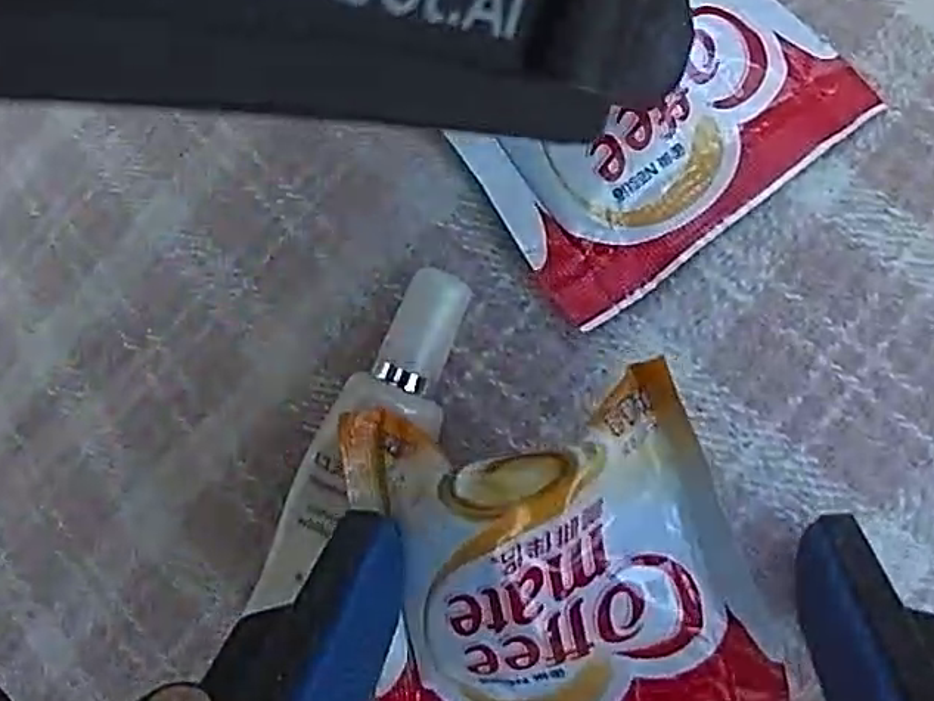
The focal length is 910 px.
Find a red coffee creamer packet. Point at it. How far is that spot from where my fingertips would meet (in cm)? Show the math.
Where the fingertips would meet: pixel (605, 544), depth ≈ 12.9 cm
Red coffee creamer packet: pixel (605, 220), depth ≈ 14.0 cm
Ahead = object depth - fingertip depth = 14.0 - 12.9 = 1.1 cm
Right of the fingertips ≈ 0.0 cm
Down from the fingertips ≈ -4.8 cm
Straight-line distance = √(ahead² + right² + down²) = √(1.1² + 0.0² + (-4.8)²) = 4.9 cm
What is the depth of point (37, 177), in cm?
17.7
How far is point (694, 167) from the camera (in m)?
0.14
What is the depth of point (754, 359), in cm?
13.0
